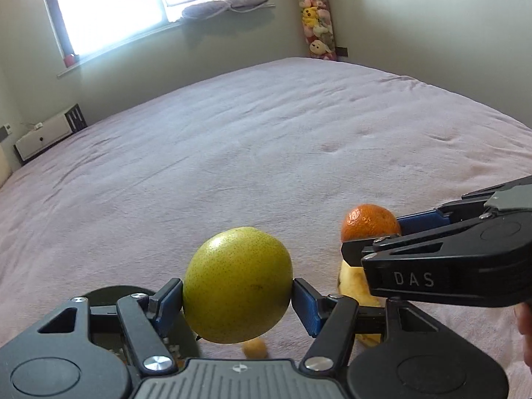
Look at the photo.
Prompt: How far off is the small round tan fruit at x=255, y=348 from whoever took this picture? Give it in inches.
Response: about 9.8 in

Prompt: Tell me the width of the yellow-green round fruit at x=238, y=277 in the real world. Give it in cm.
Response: about 5.6 cm

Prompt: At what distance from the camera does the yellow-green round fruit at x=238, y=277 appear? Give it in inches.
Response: about 5.0 in

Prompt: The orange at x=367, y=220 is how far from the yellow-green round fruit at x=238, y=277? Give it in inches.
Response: about 4.2 in

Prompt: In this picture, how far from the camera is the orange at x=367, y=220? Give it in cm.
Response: about 17.9 cm

